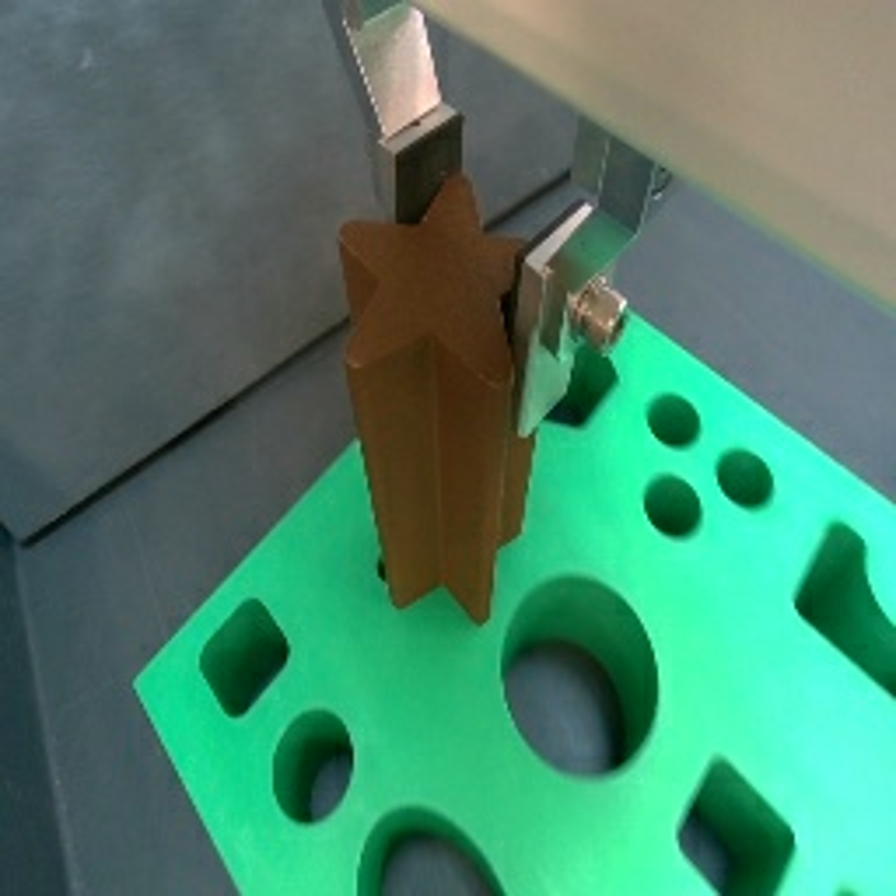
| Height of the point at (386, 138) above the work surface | 162 mm. |
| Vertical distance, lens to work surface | 237 mm. |
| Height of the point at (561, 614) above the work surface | 24 mm. |
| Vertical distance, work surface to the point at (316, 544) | 49 mm. |
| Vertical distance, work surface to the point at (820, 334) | 0 mm. |
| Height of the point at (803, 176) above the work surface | 200 mm. |
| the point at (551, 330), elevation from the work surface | 153 mm. |
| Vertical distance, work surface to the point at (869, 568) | 48 mm. |
